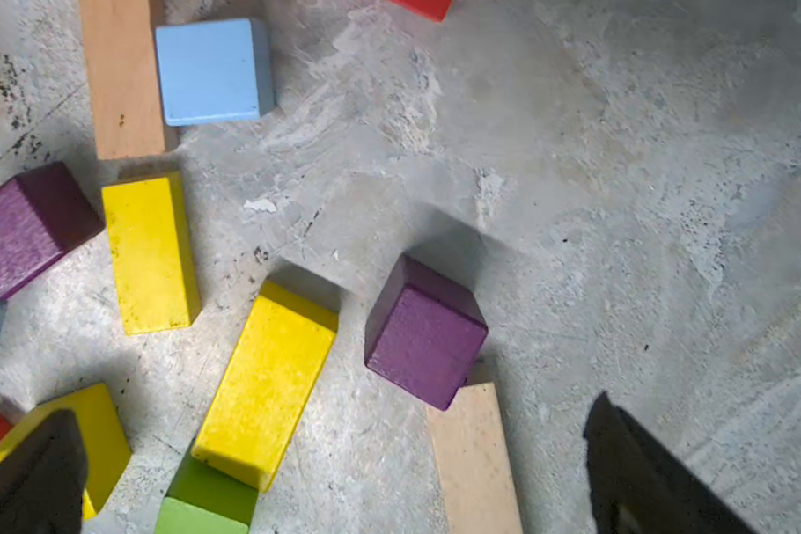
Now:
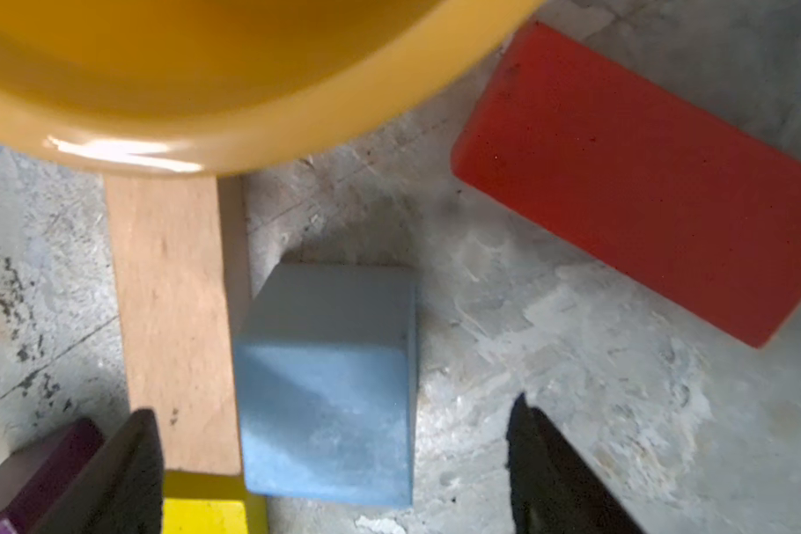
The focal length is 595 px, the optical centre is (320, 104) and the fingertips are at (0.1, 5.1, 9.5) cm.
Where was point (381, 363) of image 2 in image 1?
[245, 27]
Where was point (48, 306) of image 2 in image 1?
[34, 85]
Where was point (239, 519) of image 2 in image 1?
[166, 188]
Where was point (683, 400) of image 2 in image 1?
[425, 85]
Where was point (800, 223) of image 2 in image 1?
out of view
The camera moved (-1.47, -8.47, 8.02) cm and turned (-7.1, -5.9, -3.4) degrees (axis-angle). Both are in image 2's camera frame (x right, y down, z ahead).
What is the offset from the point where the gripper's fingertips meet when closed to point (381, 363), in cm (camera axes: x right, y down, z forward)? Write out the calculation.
Same point in image 1: (245, 27)
Lens distortion: small
With the camera's turn undone = (245, 27) rotated by (7.1, 5.9, 3.4) degrees = (313, -51)
Parallax in y = -51 - 363 = -414 px
Pixels from centre = -51 - 104 = -155 px
Depth = (focal length * move down - pixels from centre * move ahead) / parallax = (595 * (-8.47) - (-155) * 8.02) / (-414) = (-5039.65 - (-1243.1)) / (-414) = -3796.55 / (-414) = 9.2 cm
Right of the camera: about 0.9 cm
Down from the camera: about 3.7 cm
Offset = (right, down, depth) - fingertips = (0.9, 3.7, 9.2) - (0.1, 5.1, 9.5) = (0.8, -1.4, -0.3) cm
Between the fingers? maybe
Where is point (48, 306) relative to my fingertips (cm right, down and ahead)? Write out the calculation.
Same point in image 1: (34, 85)
Lens distortion: small
With the camera's turn undone = (34, 85) rotated by (7.1, 5.9, 3.4) degrees = (107, -2)
Parallax in y = -2 - 306 = -308 px
Pixels from centre = -2 - 104 = -106 px
Depth = (focal length * move down - pixels from centre * move ahead) / parallax = (595 * (-8.47) - (-106) * 8.02) / (-308) = (-5039.65 - (-850.12)) / (-308) = -4189.53 / (-308) = 13.6 cm
Right of the camera: about -6.3 cm
Down from the camera: about 4.3 cm
Offset = (right, down, depth) - fingertips = (-6.3, 4.3, 13.6) - (0.1, 5.1, 9.5) = (-6.4, -0.8, 4.1) cm
Between the fingers? no
